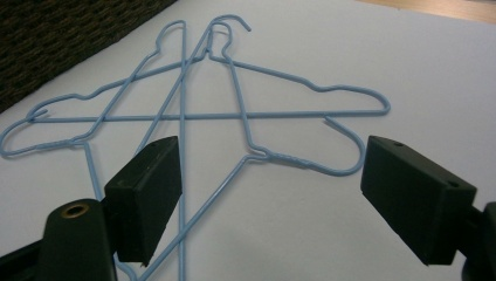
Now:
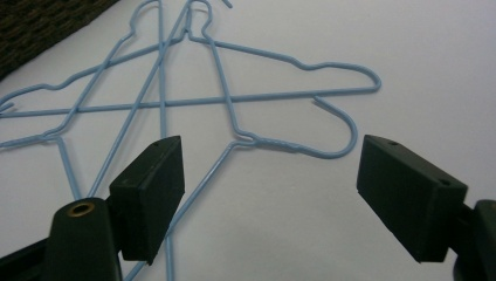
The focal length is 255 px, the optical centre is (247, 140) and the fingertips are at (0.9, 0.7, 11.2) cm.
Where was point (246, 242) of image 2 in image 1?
[254, 252]
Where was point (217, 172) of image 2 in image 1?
[230, 183]
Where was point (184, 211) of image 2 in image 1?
[197, 218]
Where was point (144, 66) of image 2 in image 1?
[167, 81]
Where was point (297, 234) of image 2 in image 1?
[305, 247]
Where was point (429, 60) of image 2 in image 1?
[438, 87]
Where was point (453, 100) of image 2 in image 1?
[461, 125]
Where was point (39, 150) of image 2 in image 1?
[67, 154]
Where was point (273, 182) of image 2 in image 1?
[283, 195]
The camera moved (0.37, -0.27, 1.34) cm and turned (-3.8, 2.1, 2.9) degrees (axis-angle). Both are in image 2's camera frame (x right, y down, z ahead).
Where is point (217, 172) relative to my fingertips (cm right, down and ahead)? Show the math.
In image 1: (230, 183)
Lens distortion: small
Without the rotation = (230, 183) rotated by (3.8, -2.1, -2.9) degrees = (223, 167)
Disparity in x = 223 − 217 = 6 px, too small to triangulate
Estimated depth ≈ 20.8 cm
Right of the camera = (x − centre x) × depth ÷ focal length = (217 − 247) × 20.8 ÷ 255 = -2.4 cm
Down from the camera = (y − centre y) × depth ÷ focal length = (172 − 140) × 20.8 ÷ 255 = 2.6 cm
Offset = (right, down, depth) − fingertips = (-2.4, 2.6, 20.8) − (0.9, 0.7, 11.2) = (-3.3, 1.9, 9.6) cm
Would the fingertips close on that exact spot? no
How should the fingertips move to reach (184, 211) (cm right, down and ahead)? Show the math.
In image 1: (197, 218)
Lens distortion: small
Without the rotation = (197, 218) rotated by (3.8, -2.1, -2.9) degrees = (192, 203)
Disparity in x = 192 − 184 = 8 px, too small to triangulate
Estimated depth ≈ 19.2 cm
Right of the camera = (x − centre x) × depth ÷ focal length = (184 − 247) × 19.2 ÷ 255 = -4.7 cm
Down from the camera = (y − centre y) × depth ÷ focal length = (211 − 140) × 19.2 ÷ 255 = 5.3 cm
Offset = (right, down, depth) − fingertips = (-4.7, 5.3, 19.2) − (0.9, 0.7, 11.2) = (-5.6, 4.6, 8.0) cm
Would the fingertips close on that exact spot? no
